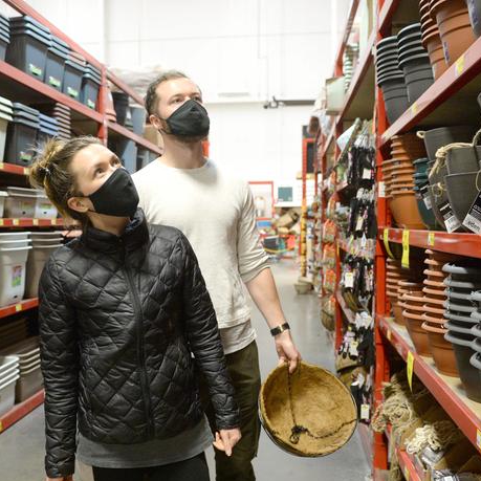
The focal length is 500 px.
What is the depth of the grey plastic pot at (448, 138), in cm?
146.8
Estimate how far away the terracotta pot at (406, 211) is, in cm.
196.8
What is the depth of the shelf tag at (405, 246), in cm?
177.8
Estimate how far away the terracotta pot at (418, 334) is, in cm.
169.3
